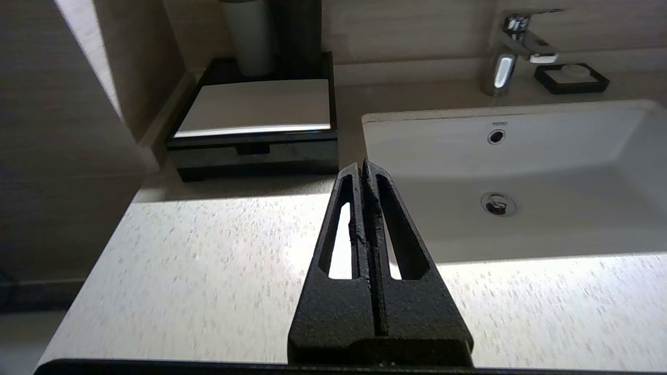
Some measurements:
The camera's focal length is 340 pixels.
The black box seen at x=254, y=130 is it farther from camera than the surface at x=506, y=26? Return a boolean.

false

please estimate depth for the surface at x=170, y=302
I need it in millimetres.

335 millimetres

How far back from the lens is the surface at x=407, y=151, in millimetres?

616 millimetres

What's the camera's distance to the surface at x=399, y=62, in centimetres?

65.9 centimetres

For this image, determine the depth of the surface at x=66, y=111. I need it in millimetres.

450 millimetres

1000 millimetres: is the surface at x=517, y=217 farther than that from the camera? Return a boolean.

false

